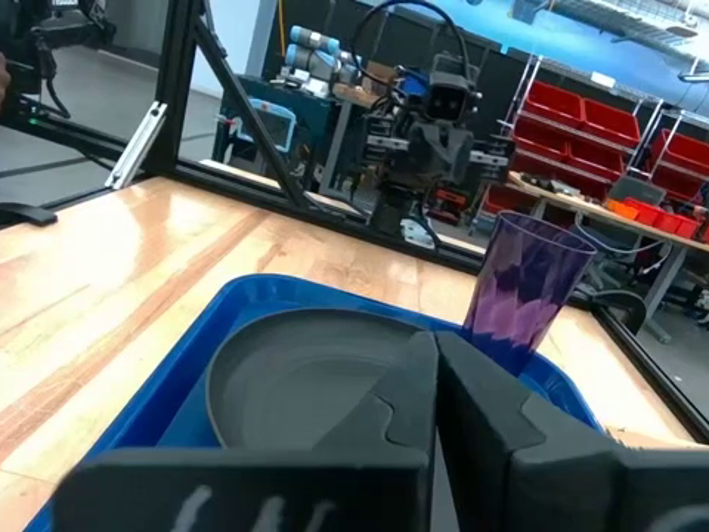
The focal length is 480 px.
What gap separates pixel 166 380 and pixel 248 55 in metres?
4.173

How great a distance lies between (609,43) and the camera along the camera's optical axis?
4.215m

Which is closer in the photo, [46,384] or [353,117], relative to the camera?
[46,384]

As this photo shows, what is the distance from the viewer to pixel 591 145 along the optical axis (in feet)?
11.872

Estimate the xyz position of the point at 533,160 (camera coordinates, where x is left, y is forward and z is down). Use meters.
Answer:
(-1.406, 3.640, -0.825)

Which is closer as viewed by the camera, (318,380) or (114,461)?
(114,461)

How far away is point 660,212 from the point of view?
2.912m

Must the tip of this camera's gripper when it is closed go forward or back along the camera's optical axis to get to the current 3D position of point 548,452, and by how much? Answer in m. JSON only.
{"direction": "back", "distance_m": 0.054}

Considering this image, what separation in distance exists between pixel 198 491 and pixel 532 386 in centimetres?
47.9

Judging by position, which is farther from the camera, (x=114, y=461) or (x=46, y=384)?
(x=46, y=384)

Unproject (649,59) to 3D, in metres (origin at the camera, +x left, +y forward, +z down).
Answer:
(-2.711, 4.190, -1.896)

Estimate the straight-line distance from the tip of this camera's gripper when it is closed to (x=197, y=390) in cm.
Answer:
26.5

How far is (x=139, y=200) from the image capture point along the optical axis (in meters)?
0.619

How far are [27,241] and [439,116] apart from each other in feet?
1.468

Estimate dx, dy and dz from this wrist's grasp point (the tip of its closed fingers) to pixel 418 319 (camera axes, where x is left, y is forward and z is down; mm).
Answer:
(-51, 391, 38)

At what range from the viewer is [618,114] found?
11.604 feet

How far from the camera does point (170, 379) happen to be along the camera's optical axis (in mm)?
313

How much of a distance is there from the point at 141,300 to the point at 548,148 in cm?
378.1

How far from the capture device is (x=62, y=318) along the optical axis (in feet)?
1.206

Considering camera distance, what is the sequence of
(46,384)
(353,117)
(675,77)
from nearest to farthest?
(46,384) < (353,117) < (675,77)

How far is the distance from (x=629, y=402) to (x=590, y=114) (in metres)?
3.691

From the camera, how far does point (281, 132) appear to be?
2481mm

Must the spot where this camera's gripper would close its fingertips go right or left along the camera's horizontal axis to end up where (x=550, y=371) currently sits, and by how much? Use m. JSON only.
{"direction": "right", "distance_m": 0.178}

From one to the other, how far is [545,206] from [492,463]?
12.060 feet

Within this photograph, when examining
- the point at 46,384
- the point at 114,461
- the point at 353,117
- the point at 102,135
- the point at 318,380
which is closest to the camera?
the point at 114,461

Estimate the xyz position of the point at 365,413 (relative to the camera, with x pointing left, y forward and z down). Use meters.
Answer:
(-0.002, 0.066, 0.020)

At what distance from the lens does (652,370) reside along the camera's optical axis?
561 millimetres
